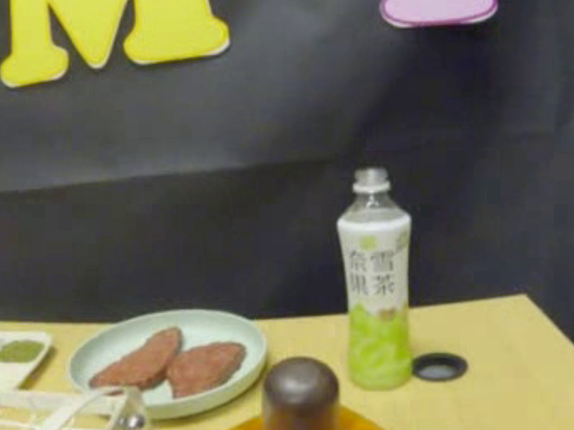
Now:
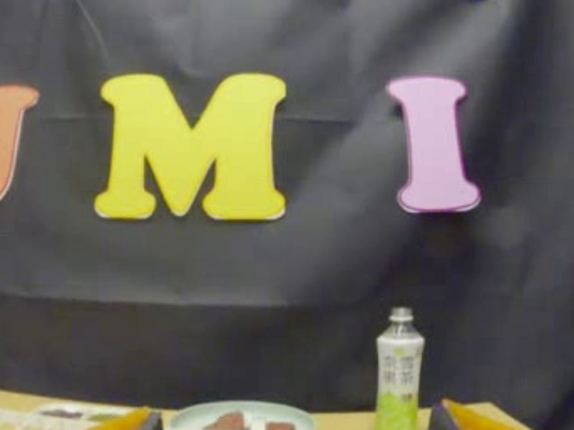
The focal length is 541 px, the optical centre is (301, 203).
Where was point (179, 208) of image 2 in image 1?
[97, 58]
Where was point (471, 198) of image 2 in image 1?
[483, 5]
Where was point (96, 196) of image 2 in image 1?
[1, 63]
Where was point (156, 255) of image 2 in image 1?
[78, 121]
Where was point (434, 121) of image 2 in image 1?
out of view
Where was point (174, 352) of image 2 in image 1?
[117, 241]
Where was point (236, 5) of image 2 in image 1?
out of view
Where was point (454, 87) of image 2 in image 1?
out of view
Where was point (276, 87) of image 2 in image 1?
out of view
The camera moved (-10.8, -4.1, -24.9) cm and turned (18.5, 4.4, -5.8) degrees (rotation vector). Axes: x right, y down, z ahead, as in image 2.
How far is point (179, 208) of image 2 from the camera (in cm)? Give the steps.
Same point in image 1: (97, 58)
Lens distortion: too large to triangulate
Depth ≈ 96.6 cm
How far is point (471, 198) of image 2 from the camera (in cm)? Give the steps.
Same point in image 1: (483, 5)
Lens distortion: too large to triangulate
Depth ≈ 99.3 cm
